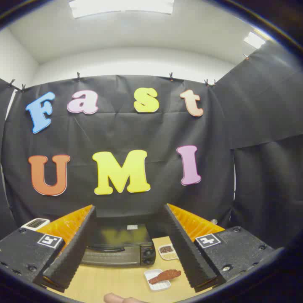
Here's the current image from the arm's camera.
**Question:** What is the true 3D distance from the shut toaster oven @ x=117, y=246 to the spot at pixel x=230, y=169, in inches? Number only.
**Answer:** 39.7

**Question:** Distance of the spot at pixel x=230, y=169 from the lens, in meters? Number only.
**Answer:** 0.992

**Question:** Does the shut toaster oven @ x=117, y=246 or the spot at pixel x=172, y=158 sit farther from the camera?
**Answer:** spot at pixel x=172, y=158

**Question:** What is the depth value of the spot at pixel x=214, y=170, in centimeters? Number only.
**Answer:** 95.9

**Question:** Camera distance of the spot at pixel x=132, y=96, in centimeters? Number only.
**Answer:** 96.2

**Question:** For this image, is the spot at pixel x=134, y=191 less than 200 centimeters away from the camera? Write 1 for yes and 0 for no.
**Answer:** 1

